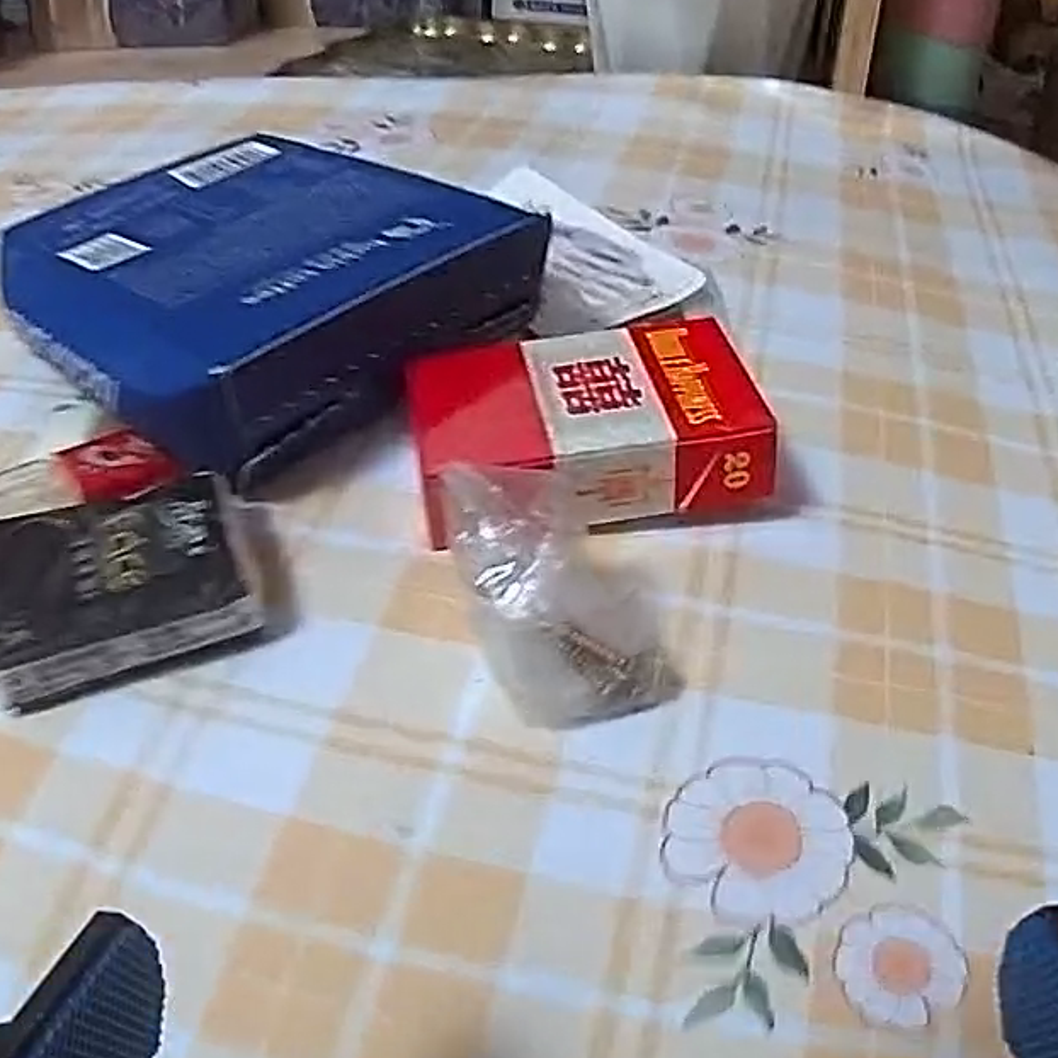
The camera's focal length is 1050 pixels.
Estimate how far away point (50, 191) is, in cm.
42.1
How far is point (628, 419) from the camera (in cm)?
25.5
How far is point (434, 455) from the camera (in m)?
0.248
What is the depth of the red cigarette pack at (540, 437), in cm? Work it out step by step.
Actual size: about 8.8 cm
Edges: (417, 454), (767, 406)
Size in the image = sqrt((767 - 417)^2 + (454 - 406)^2) = 353 px
Distance from the camera = focal length * actual size / size in the image = 1050 * 8.8 / 353 = 26.2 cm
